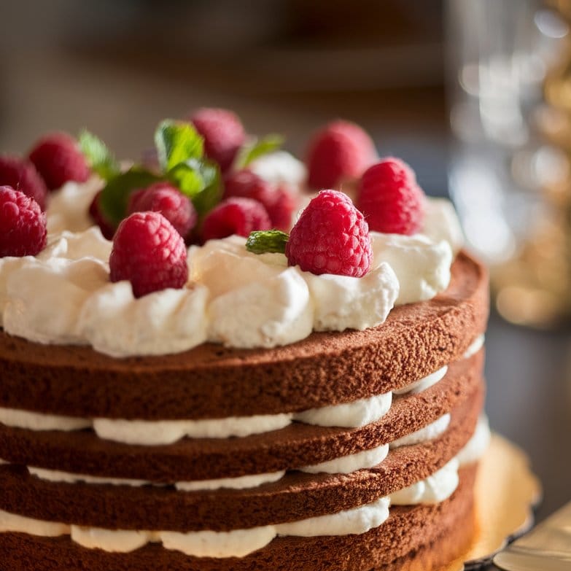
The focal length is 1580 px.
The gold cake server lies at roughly 19.6 in from the camera.
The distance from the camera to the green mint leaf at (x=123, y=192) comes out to 21.3 in.
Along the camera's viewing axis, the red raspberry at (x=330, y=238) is 18.7 in out.
